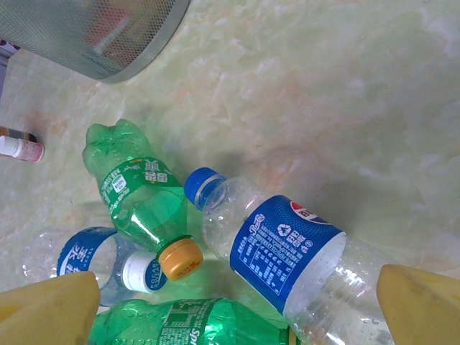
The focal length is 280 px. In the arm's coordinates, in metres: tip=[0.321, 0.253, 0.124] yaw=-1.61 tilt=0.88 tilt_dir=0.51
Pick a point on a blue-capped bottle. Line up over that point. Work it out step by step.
Blue-capped bottle: at (284, 251)
Spot straight below the gripper: (294, 272)
Gap right in the picture ~ -0.004 m
Gap up in the picture ~ 0.010 m
Picture right, in the arm's axes = (cos(yaw), sin(yaw)) = (cos(-1.61), sin(-1.61)) = (-0.039, -0.999)
Picture up, in the arm's axes = (-sin(yaw), cos(yaw)) = (0.999, -0.039)
Move = gap right * picture right + gap up * picture up = -0.004 * (-0.039, -0.999) + 0.010 * (0.999, -0.039) = (0.010, 0.004) m
Goal = tip + move = (0.321, 0.253) + (0.010, 0.004) = (0.331, 0.257) m
Length of the move = sqrt(0.010**2 + 0.004**2) = 0.011 m
Lined up before moving (within 0.02 m)? 0.011 < 0.02, so yes
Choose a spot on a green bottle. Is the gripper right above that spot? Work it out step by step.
Green bottle: at (140, 195)
Spot straight below the gripper: (294, 272)
Gap right in the picture ~ -0.113 m
Gap up in the picture ~ 0.053 m
Picture right, in the arm's axes = (cos(yaw), sin(yaw)) = (cos(-1.61), sin(-1.61)) = (-0.039, -0.999)
Picture up, in the arm's axes = (-sin(yaw), cos(yaw)) = (0.999, -0.039)
Move = gap right * picture right + gap up * picture up = -0.113 * (-0.039, -0.999) + 0.053 * (0.999, -0.039) = (0.057, 0.111) m
Goal = tip + move = (0.321, 0.253) + (0.057, 0.111) = (0.378, 0.364) m
Length of the move = sqrt(0.057**2 + 0.111**2) = 0.125 m
Lined up (within 0.02 m)? 0.125 >= 0.02, so no
